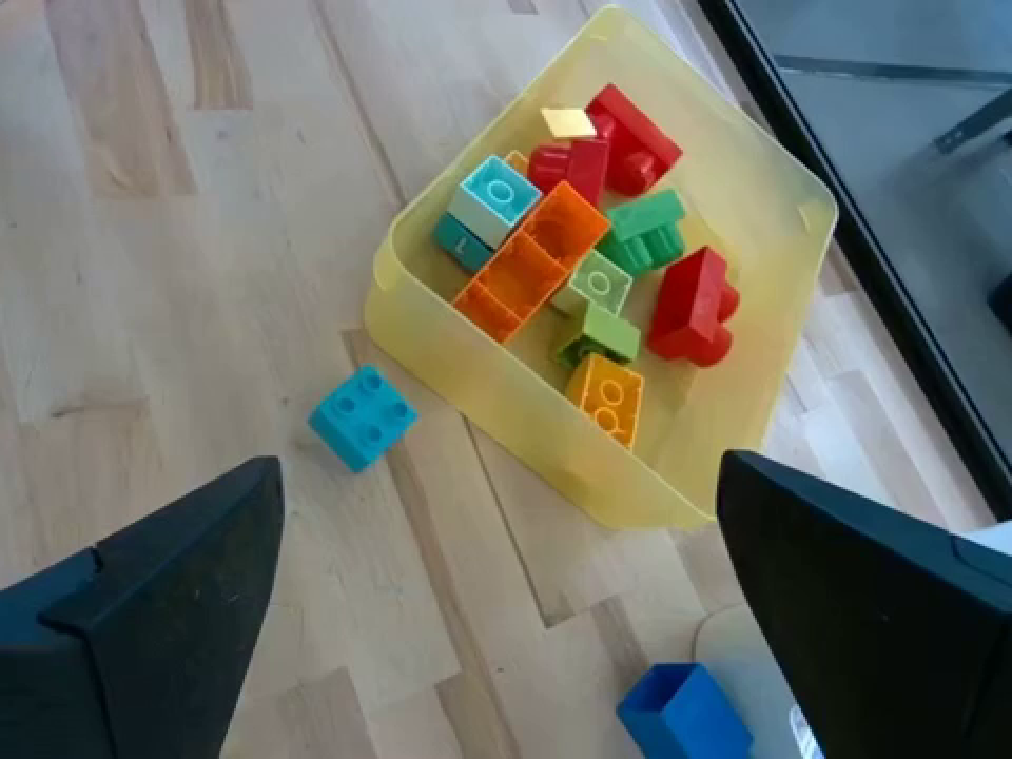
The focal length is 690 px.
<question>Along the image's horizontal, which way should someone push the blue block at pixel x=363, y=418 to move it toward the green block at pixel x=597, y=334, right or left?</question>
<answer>right</answer>
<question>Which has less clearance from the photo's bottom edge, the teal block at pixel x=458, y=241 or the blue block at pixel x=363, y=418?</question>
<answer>the blue block</answer>
